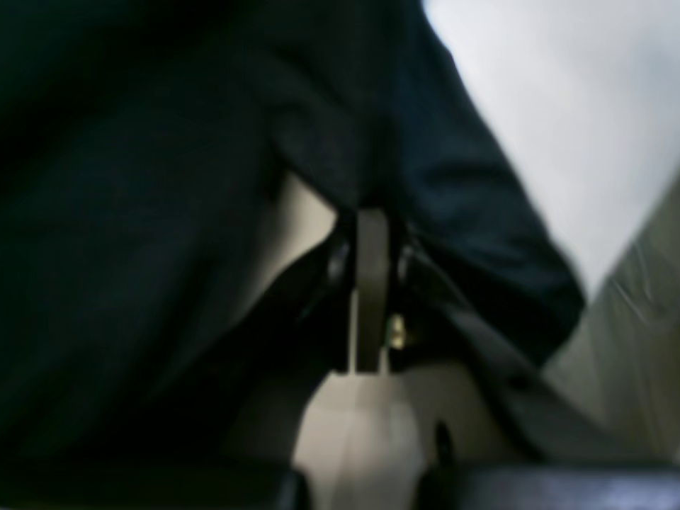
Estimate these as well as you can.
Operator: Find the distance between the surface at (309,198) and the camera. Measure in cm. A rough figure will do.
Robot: 17cm
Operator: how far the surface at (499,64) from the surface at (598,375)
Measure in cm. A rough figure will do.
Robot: 114cm
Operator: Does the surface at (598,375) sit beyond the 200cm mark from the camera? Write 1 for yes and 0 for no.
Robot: 0
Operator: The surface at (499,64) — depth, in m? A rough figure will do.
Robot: 0.19m
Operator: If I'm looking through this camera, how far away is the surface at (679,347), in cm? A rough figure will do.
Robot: 110cm
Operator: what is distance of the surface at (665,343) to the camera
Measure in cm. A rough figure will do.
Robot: 109cm
